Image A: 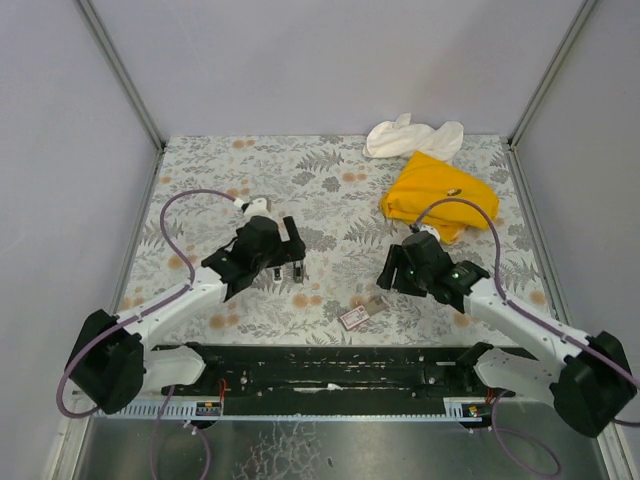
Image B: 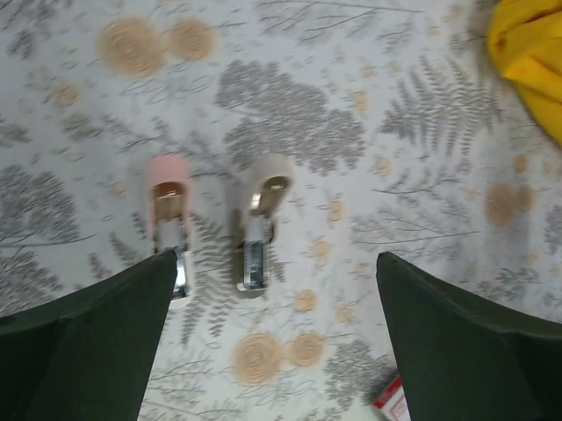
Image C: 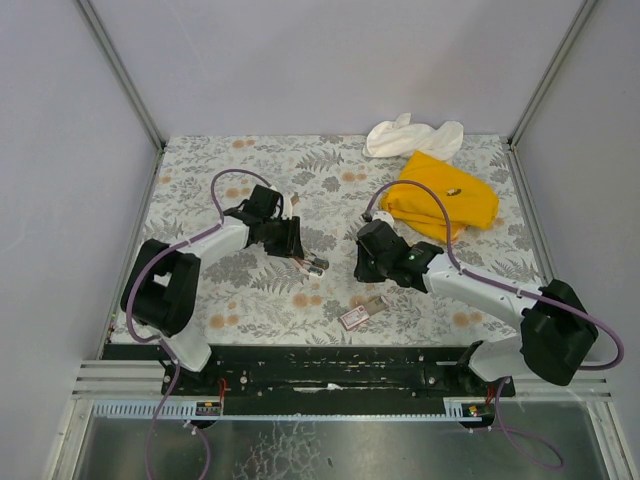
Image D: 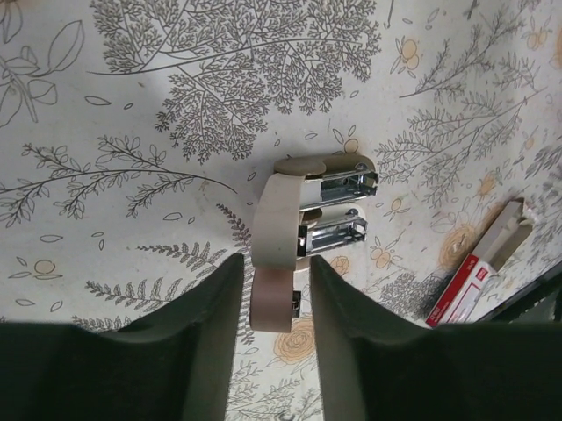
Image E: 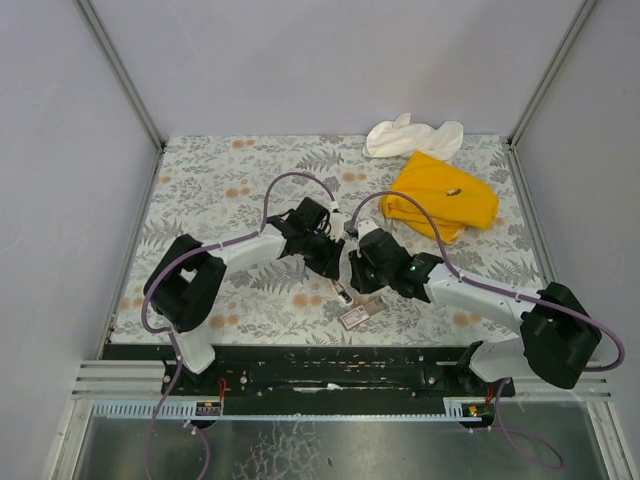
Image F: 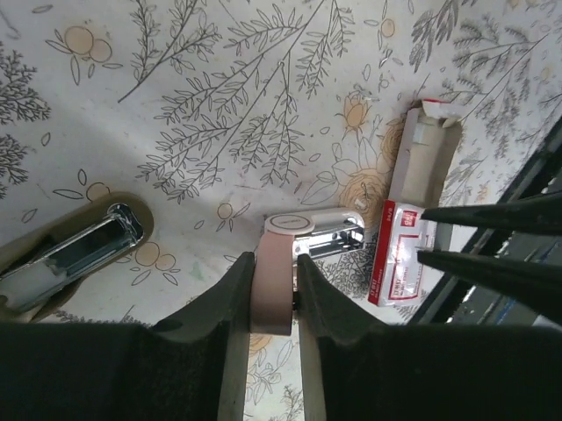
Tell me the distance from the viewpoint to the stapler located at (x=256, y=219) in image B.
233 mm
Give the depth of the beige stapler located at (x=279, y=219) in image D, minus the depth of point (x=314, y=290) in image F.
30 mm
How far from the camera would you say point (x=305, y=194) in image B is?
273 mm
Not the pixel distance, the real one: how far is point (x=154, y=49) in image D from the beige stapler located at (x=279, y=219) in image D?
85 mm
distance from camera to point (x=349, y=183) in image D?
185 mm
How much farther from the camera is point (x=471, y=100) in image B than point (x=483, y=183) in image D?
80 mm
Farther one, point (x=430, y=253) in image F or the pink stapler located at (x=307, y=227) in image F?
The pink stapler located at (x=307, y=227) in image F
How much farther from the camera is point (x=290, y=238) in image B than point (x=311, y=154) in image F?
81 mm
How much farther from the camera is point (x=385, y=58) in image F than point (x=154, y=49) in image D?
53 mm
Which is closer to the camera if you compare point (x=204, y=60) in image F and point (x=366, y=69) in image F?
Point (x=204, y=60) in image F
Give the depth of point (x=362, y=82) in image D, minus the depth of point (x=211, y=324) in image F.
108 mm
